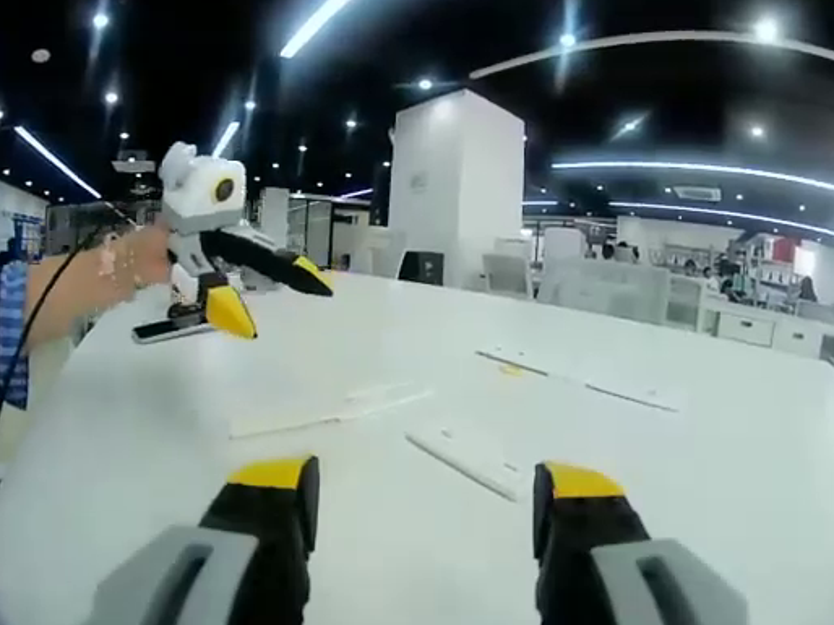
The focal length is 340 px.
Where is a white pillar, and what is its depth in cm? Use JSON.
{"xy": [458, 163], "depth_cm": 292.9}
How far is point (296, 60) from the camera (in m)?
2.433
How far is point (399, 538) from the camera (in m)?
0.137
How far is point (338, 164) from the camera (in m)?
4.550
